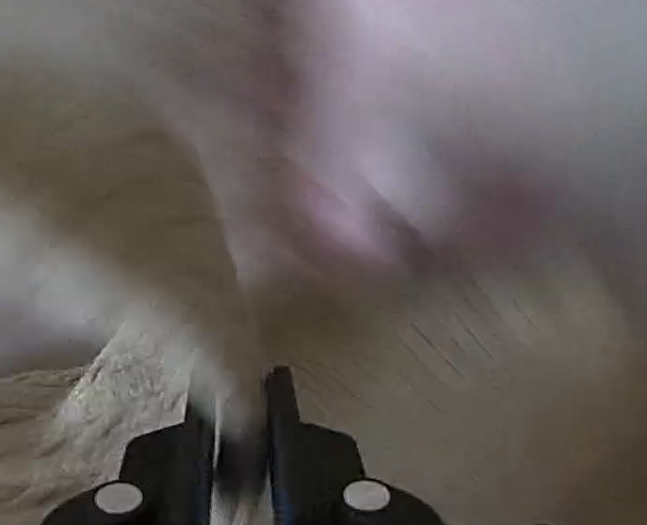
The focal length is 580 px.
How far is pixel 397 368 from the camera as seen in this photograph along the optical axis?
0.977 feet

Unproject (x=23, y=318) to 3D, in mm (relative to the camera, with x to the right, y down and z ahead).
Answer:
(-143, 28, 251)

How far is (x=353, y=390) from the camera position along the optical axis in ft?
0.92

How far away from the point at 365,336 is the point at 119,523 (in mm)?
238

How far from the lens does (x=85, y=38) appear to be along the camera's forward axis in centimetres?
22.3

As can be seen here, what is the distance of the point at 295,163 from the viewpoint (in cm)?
31.4

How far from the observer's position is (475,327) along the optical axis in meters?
0.32

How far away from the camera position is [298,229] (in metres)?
0.32

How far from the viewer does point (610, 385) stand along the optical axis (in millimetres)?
306

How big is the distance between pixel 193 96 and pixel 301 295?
11.7cm

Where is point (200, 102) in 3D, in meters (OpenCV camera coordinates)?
(-0.059, -0.078, 0.271)

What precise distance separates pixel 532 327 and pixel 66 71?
28.5 cm

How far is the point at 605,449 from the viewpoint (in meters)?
0.27

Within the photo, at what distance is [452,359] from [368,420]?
6.5 centimetres

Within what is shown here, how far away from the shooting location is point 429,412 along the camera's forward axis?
0.926 feet

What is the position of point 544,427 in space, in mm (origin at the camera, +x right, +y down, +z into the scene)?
(117, 85, 280)

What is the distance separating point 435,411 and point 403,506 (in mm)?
210
